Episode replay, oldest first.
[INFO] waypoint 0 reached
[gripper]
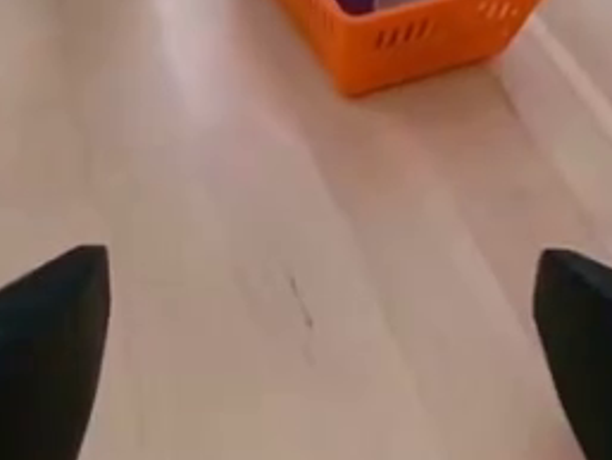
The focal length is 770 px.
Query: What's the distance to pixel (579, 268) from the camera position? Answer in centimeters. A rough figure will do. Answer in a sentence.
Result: I'd say 10 cm.
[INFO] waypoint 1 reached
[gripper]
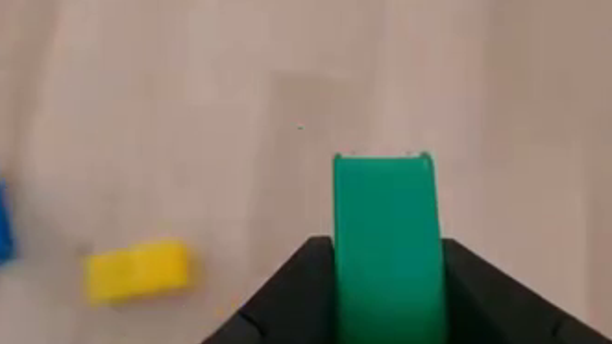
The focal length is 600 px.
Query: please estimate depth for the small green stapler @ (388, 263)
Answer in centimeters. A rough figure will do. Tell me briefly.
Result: 9 cm from the camera.
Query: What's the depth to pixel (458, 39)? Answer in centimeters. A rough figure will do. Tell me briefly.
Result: Close to 26 cm.
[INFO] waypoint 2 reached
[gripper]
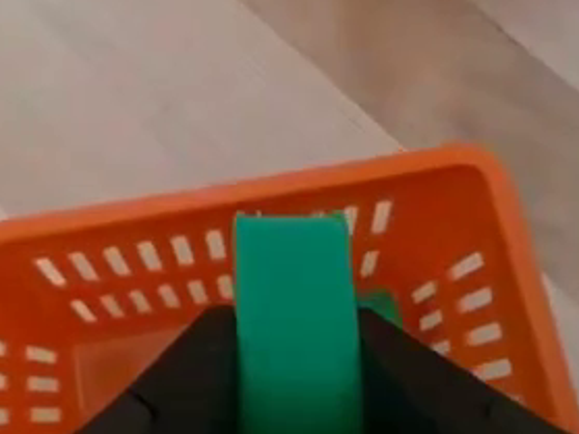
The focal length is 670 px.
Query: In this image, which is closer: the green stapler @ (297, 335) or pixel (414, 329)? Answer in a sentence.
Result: The green stapler @ (297, 335) is in front.
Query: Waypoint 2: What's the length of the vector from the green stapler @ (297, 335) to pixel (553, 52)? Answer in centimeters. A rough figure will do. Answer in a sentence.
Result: I'd say 15 cm.
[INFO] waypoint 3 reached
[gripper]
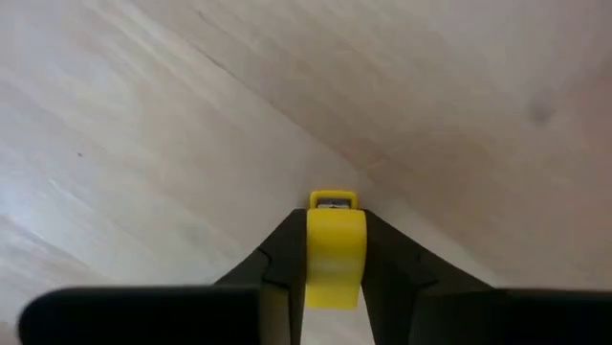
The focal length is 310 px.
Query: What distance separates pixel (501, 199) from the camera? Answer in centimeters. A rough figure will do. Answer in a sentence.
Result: The depth is 10 cm.
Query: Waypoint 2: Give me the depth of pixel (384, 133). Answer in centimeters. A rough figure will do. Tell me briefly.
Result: Around 19 cm.
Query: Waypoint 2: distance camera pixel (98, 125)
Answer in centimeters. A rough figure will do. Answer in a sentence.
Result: Its depth is about 19 cm.
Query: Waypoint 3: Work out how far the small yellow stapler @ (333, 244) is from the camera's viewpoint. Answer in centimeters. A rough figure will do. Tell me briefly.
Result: Roughly 9 cm.
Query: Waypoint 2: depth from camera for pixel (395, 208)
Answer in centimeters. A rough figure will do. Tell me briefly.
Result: About 14 cm.
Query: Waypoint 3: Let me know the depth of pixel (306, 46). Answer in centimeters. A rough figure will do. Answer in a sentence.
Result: Its depth is about 9 cm.
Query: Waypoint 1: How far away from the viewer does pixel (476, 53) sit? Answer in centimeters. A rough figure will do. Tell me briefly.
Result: 26 cm or so.
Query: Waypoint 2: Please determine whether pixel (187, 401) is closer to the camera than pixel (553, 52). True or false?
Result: True.
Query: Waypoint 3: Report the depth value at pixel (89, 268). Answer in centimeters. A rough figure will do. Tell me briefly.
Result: 12 cm from the camera.
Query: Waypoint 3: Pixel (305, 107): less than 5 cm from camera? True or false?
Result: False.
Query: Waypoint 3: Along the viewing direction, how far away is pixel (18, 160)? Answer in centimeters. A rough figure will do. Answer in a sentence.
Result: It's 11 cm away.
